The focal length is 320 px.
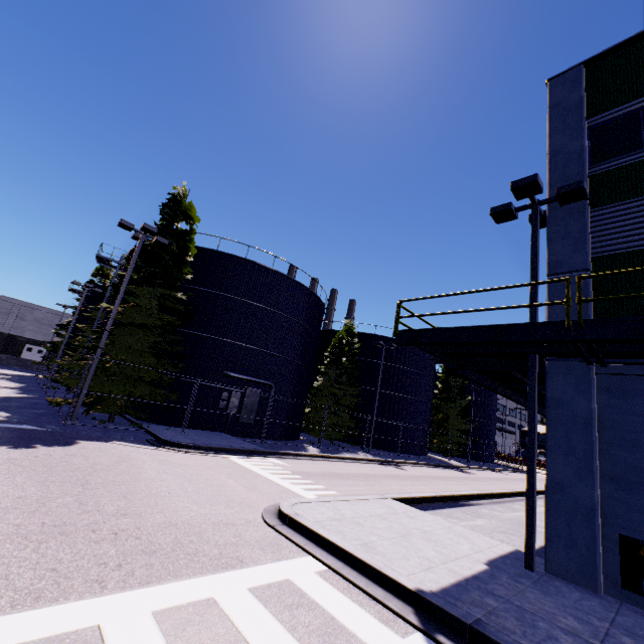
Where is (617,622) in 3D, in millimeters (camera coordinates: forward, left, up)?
(5609, -5145, -5232)

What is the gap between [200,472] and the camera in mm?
11125

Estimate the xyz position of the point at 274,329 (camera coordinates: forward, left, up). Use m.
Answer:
(24.06, 3.57, -0.56)

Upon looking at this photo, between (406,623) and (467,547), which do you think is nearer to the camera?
(406,623)

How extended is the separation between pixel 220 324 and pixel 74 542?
17528 millimetres

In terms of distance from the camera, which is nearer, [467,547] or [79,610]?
[79,610]

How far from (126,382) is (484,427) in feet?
166

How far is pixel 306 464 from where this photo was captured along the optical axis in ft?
55.5

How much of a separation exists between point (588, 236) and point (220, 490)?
12.7 metres

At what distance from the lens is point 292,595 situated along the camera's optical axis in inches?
196

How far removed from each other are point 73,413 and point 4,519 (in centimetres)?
1103

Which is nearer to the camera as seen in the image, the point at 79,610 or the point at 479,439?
the point at 79,610

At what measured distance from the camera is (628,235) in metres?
8.41

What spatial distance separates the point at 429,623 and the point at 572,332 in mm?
5482

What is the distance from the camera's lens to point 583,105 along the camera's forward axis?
10.1 meters

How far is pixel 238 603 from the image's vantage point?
4.54 meters

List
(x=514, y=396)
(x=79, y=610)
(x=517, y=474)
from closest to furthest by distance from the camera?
(x=79, y=610), (x=514, y=396), (x=517, y=474)

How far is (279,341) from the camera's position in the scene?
2433cm

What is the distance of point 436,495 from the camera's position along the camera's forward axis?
1391cm

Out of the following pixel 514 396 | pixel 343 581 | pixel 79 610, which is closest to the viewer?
pixel 79 610

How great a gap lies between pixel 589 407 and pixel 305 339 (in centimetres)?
2069

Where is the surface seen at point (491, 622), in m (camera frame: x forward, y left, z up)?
(4.82, -2.54, -4.49)

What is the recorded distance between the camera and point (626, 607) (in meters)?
6.31
